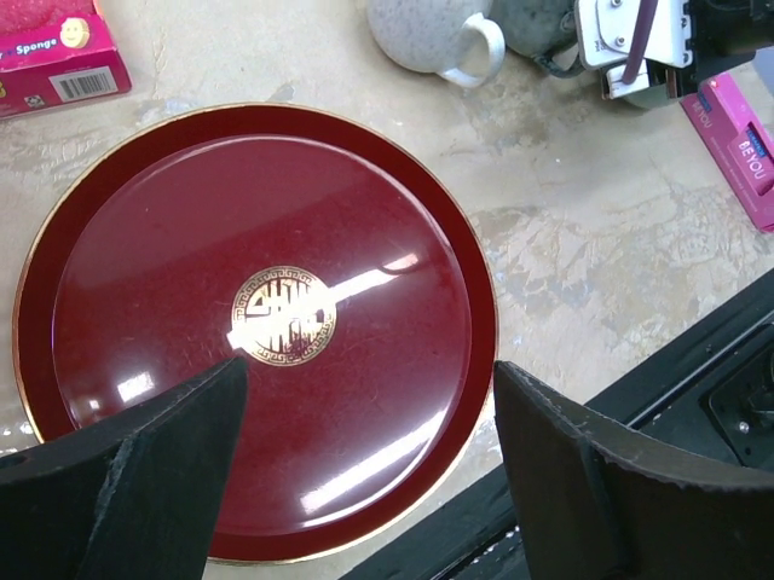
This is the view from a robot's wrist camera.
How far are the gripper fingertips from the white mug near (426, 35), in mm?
roughly 303 mm
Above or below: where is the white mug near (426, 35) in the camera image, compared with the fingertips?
above
